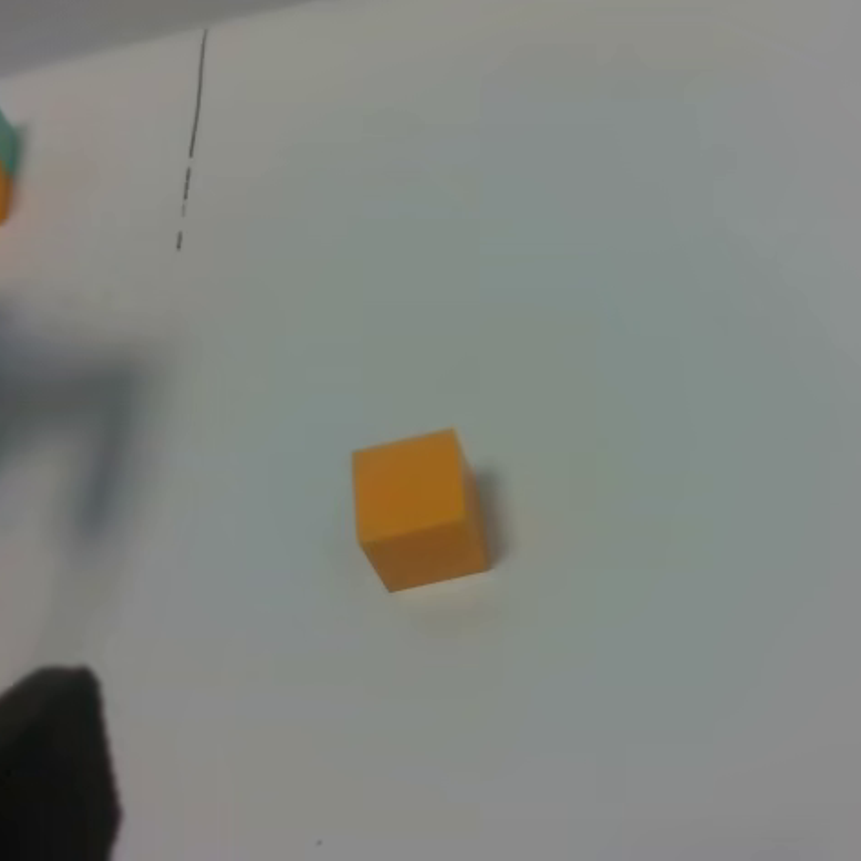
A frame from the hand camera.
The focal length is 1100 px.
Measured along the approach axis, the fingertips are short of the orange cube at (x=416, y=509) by twenty-four centimetres.
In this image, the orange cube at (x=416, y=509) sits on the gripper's left.
